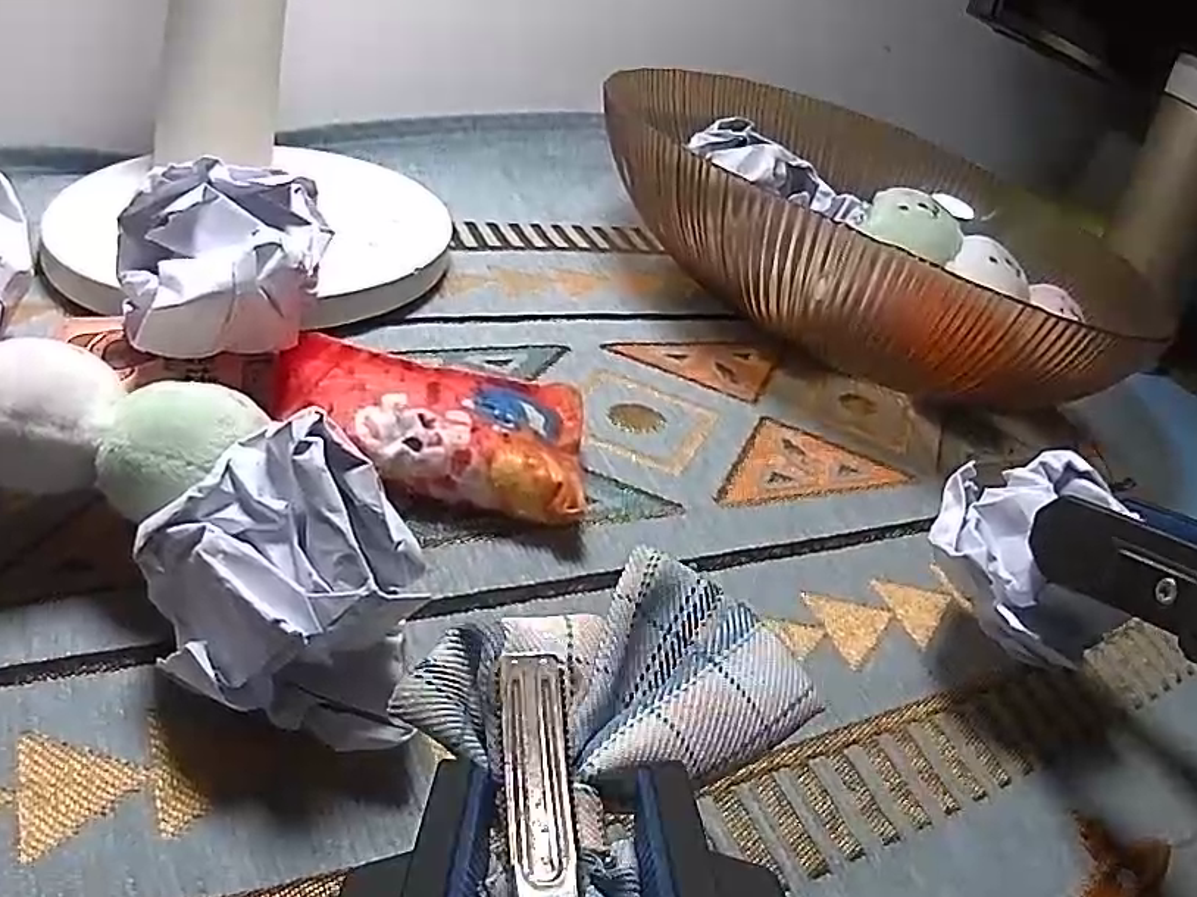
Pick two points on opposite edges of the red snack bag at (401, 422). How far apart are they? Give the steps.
Actual size ~ 8.1 cm
Edges: (272, 396), (579, 459)
Size in pixels = sqrt((579 - 272)**2 + (459 - 396)**2) = 313 px
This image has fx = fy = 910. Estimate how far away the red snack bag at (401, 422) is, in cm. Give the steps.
Distance = focal length * actual size / size in pixels = 910 * 8.1 / 313 = 23.5 cm
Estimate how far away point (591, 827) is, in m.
0.115
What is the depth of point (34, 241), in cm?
29.3
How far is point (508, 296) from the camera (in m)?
0.329
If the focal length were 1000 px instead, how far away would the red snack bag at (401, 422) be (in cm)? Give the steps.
Distance = focal length * actual size / size in pixels = 1000 * 8.1 / 313 = 25.9 cm
